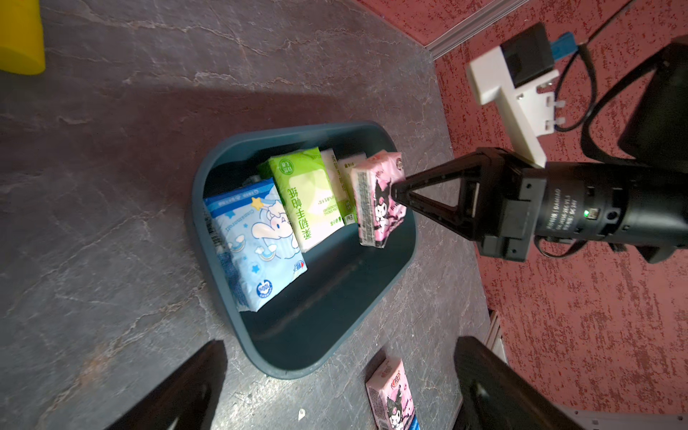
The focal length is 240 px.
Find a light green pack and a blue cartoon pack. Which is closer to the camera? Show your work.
Light green pack: at (297, 171), depth ≈ 19.6 cm
Blue cartoon pack: at (249, 218), depth ≈ 15.9 cm
Depths: 15.9 < 19.6
Answer: blue cartoon pack
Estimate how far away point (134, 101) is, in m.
0.175
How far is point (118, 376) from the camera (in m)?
0.149
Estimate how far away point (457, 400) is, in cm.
46.4
